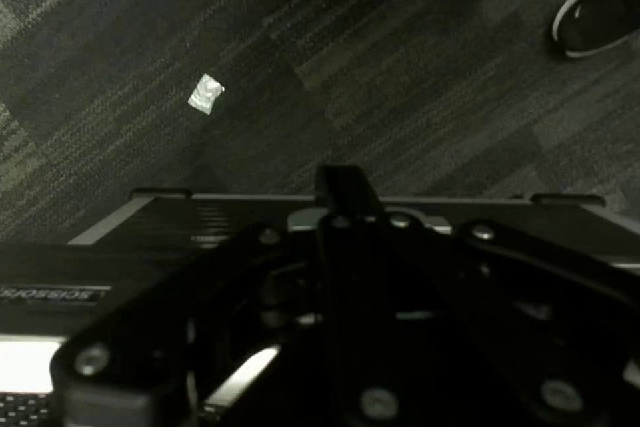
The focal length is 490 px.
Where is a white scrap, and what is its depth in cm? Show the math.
Pixel: (205, 93)
Opposite edges: (197, 109), (215, 79)
Apparent size = √((215 − 197)² + (109 − 79)²) = 35 px
True size ≈ 6.9 cm
Distance = focal length × true size ÷ apparent size = 490 × 6.9 ÷ 35 = 96.6 cm
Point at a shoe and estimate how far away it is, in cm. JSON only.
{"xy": [597, 16], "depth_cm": 86.2}
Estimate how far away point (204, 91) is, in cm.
97.9
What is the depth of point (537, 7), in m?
0.885
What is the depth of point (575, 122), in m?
0.931
